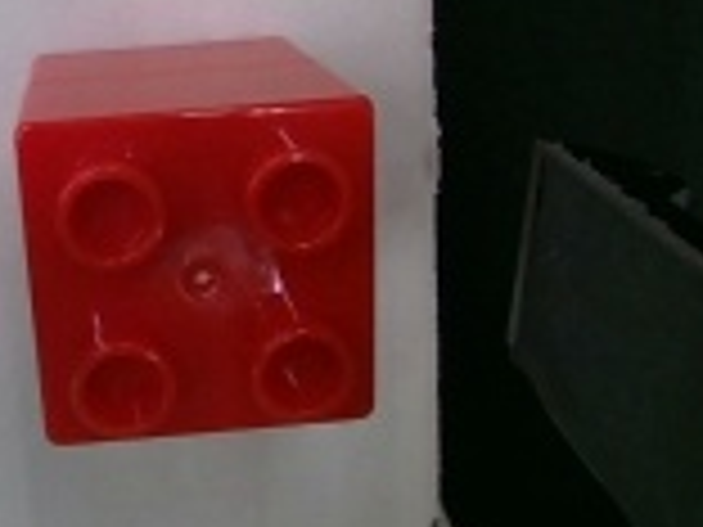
<question>0.22 metres: is the point at (110, 60) farther than that from the camera?</question>
<answer>nope</answer>
<question>How far apart are the point at (101, 385) and the point at (245, 353) in real space, point to point? Use metres.</question>
<answer>0.013</answer>
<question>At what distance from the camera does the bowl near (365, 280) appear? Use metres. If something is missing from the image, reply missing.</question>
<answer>missing</answer>
<question>Any red four-stud brick in view?</question>
<answer>yep</answer>
